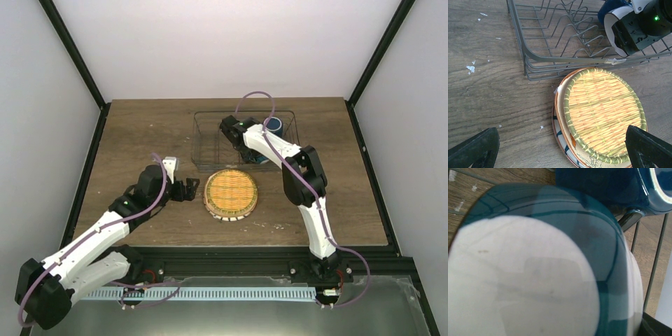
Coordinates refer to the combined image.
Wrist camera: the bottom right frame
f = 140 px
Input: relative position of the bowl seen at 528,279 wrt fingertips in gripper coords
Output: Left: 1.4 centimeters, up: 3.7 centimeters and back: 2.6 centimeters.
